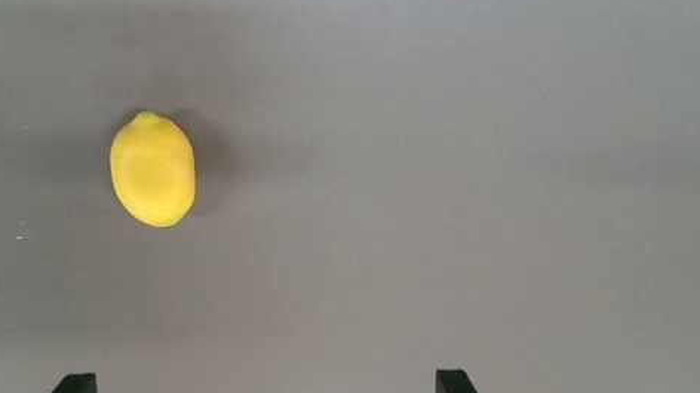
Edge to edge, the lemon spans 6 centimetres.
The longest measurement of the lemon is around 9 centimetres.
